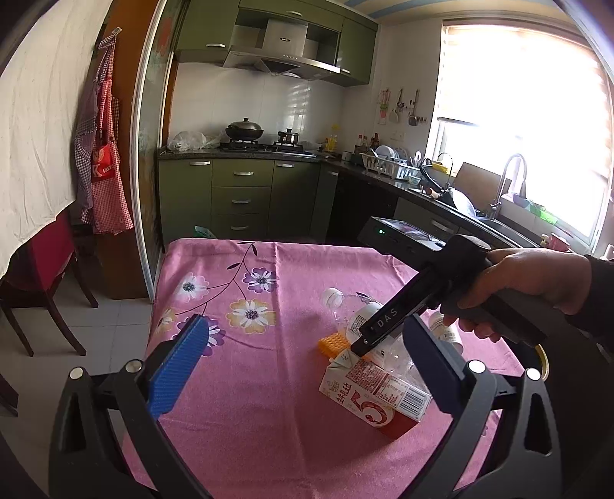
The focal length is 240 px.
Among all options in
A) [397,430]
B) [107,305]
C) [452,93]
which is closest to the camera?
[397,430]

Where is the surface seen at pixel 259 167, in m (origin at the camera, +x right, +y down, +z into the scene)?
(-0.341, -0.630, 1.679)

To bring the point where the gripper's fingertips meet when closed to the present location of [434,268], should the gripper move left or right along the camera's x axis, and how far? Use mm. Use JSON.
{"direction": "right", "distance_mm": 107}

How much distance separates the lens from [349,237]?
161.8 centimetres

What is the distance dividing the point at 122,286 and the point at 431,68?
268.1cm

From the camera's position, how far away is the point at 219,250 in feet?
1.460

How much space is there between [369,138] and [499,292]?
2149 millimetres

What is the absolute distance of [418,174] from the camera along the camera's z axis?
4.936ft

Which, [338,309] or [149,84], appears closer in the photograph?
[338,309]

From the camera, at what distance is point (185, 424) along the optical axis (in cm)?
16.9

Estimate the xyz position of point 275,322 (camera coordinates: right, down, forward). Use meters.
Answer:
(-0.042, 0.102, 0.330)

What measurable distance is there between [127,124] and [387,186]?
1.392 metres

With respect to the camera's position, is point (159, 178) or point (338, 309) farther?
point (159, 178)

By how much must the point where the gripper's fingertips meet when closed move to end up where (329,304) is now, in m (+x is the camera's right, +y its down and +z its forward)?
(0.038, 0.046, 0.224)

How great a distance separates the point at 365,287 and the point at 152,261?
4.586ft

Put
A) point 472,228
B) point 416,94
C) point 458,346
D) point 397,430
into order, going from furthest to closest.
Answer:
point 416,94
point 472,228
point 458,346
point 397,430

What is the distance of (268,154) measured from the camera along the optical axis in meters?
1.660

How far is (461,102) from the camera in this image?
1181 mm

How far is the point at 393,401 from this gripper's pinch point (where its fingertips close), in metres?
0.146

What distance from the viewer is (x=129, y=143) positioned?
0.777m

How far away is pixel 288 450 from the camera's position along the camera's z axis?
168 mm

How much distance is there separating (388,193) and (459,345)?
111.2cm

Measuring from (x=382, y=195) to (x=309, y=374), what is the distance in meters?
1.218

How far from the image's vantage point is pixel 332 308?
1.164 ft

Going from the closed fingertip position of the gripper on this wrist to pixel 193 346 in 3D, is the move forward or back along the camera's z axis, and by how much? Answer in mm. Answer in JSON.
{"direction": "back", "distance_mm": 48}

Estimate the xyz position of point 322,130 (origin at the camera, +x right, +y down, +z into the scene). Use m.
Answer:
(0.191, -1.267, 2.235)

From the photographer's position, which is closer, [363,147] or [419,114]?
[419,114]
